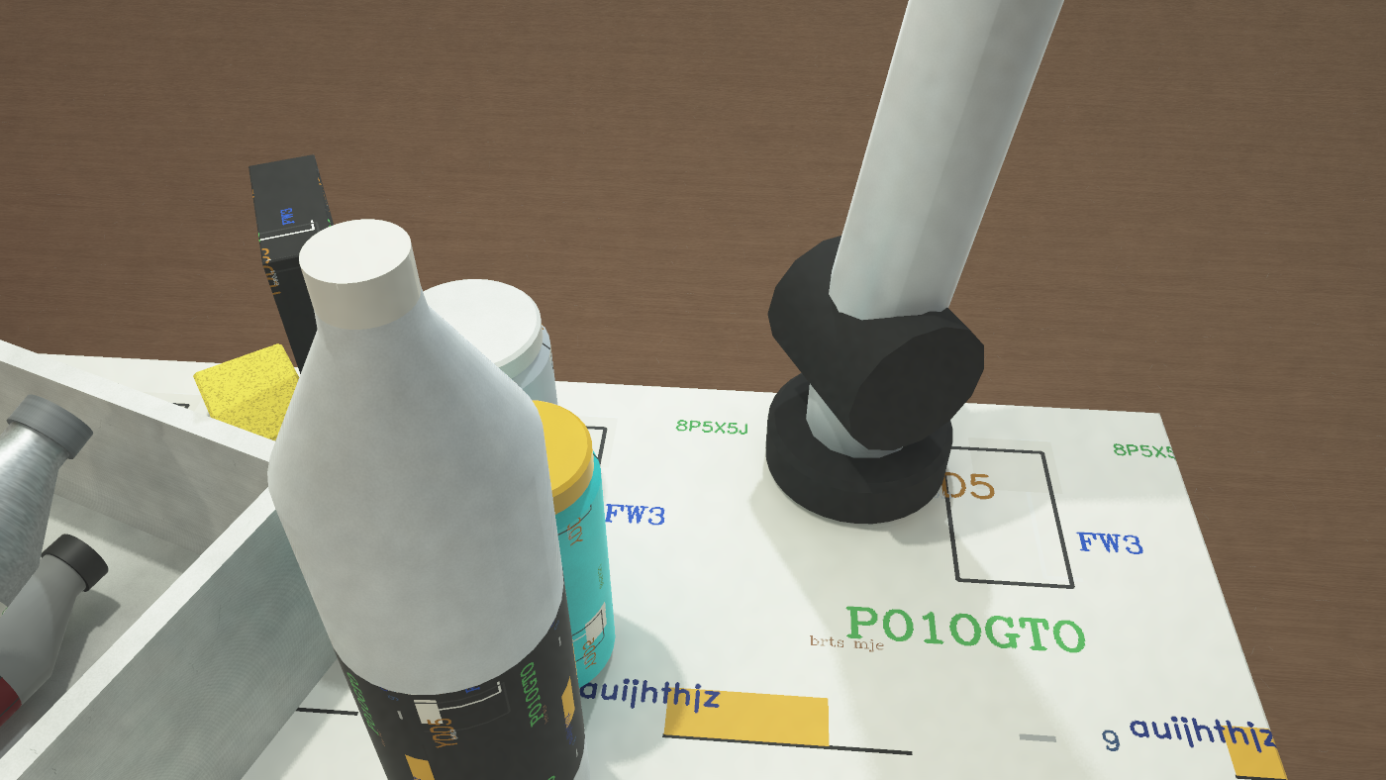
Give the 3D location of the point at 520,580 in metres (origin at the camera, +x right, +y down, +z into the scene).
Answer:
(-0.057, 0.063, 0.349)

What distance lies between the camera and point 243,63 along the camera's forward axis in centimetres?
237.2

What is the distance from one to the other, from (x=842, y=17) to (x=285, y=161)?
220.8 centimetres

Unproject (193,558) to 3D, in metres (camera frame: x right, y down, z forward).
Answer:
(-0.283, 0.095, 0.596)

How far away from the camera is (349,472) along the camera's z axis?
30.5 centimetres

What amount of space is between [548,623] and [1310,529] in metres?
1.34

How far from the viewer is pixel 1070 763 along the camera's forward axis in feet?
1.68

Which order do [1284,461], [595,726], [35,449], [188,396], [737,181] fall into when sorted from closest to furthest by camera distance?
[35,449] → [595,726] → [188,396] → [1284,461] → [737,181]

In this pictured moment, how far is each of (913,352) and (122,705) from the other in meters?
0.39

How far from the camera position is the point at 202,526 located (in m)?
0.57

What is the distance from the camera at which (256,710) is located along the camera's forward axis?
1.642 ft

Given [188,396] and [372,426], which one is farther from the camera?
[188,396]

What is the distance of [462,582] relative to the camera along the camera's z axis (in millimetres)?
329

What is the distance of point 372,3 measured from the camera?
2609 millimetres

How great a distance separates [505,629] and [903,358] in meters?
0.27

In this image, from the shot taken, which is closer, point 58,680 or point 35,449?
point 35,449

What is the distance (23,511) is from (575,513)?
222 mm

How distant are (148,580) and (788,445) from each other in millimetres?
367

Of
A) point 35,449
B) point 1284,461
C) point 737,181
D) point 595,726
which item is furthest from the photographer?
point 737,181

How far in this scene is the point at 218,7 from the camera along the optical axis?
8.503 ft

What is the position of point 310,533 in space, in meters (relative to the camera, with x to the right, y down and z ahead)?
(-0.114, 0.043, 0.315)

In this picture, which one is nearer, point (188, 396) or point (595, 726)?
point (595, 726)

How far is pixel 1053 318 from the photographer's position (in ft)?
5.63
